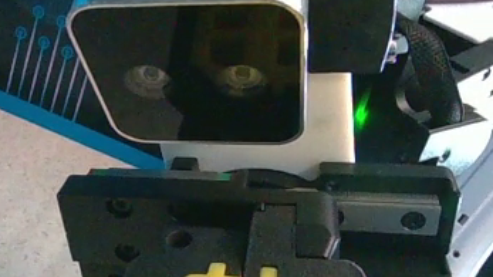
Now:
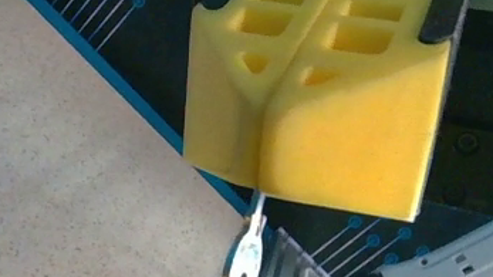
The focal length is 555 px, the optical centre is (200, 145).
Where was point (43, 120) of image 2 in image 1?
[36, 217]
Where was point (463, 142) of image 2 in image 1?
moved
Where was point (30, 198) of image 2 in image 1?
out of view
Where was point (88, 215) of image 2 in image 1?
out of view
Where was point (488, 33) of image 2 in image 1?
moved
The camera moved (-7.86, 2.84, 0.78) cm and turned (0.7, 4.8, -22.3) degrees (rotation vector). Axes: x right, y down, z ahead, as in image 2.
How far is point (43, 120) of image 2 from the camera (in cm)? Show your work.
Same point in image 1: (36, 217)
Lens distortion: small
Corrected for the turn = (36, 217) rotated by (-0.7, -4.8, 22.3) degrees = (-32, 147)
Parallax in x = -32 - 43 = -75 px
Pixels from centre = -32 - 200 = -232 px
Depth = (focal length · move right - pixels from centre · move ahead) / parallax = (555 · (-7.86) - (-232) · 0.78) / (-75) = (-4362.3 - (-180.96)) / (-75) = -4181.34 / (-75) = 55.8 cm
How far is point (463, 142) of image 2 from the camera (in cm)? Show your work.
Same point in image 1: it moved, so can't triangulate
Depth ≈ 14.9 cm
